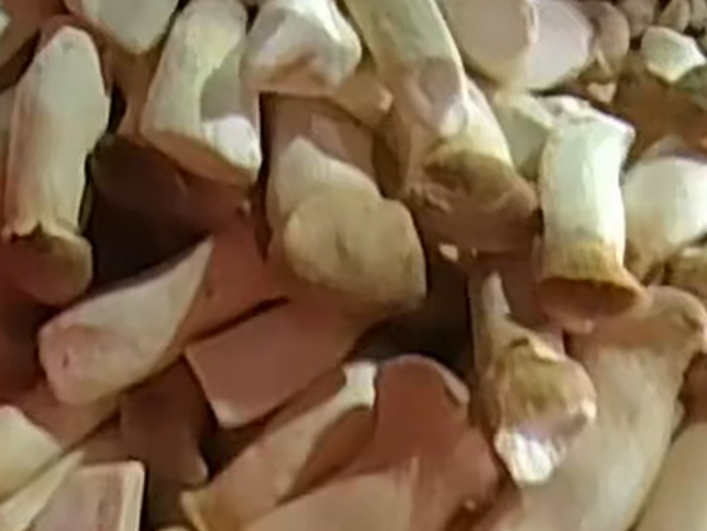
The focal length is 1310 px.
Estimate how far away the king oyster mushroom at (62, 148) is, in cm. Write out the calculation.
Edges: (70, 22), (39, 300)
Actual size ≈ 9.9 cm
Apparent size = √((70 − 39)² + (300 − 22)²) = 280 px
Depth = focal length × actual size / apparent size = 1310 × 9.9 / 280 = 46.3 cm
